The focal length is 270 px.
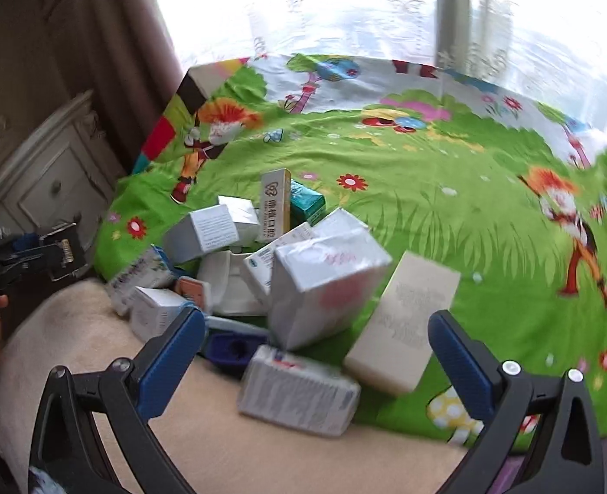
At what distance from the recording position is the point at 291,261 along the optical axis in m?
0.144

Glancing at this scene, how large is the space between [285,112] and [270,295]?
41.6 cm

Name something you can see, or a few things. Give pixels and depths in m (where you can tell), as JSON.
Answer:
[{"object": "green cartoon blanket", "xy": [464, 204], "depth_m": 0.280}, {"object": "beige cushion", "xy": [269, 460]}, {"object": "white dresser", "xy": [48, 187]}, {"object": "white printed box", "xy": [299, 391], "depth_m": 0.144}, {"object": "cream box", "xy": [403, 330], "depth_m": 0.161}]

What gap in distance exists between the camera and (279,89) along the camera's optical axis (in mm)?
494

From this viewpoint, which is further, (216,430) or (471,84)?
(471,84)

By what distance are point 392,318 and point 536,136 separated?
0.501 m

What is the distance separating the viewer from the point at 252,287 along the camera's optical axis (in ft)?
0.697

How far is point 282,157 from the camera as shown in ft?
1.244

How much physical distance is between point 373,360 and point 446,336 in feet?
0.244

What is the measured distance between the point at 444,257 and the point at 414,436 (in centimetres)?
17.3

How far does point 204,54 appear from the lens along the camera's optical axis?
1.852ft

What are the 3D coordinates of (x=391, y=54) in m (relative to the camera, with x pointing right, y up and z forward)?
(0.196, 0.433, 0.466)

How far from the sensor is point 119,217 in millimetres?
303

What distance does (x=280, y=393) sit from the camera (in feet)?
0.471

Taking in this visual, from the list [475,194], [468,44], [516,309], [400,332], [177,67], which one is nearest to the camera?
[400,332]

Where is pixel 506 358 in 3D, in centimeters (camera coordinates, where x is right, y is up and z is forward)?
(17.7, -10.3, 17.0)

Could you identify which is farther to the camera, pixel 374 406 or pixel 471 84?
pixel 471 84

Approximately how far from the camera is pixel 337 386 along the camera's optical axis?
0.144 meters
